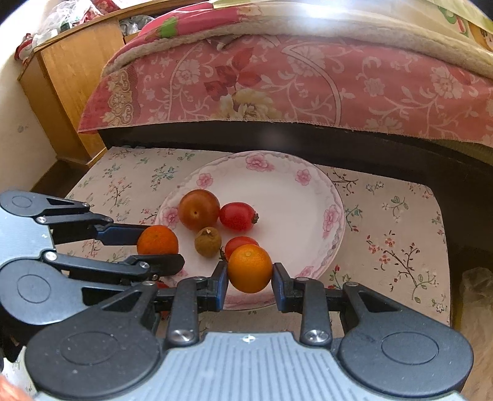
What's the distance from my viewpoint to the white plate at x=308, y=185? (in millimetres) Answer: Approx. 232 mm.
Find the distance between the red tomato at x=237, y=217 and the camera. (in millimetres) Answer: Approx. 211 mm.
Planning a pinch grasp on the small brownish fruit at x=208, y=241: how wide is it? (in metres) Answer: Approx. 0.025 m.
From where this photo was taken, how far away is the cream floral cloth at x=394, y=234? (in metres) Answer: Approx. 0.194 m.
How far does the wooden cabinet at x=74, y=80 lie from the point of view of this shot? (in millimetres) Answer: Approx. 515 mm.
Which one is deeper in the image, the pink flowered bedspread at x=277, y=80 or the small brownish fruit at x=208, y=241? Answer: The pink flowered bedspread.
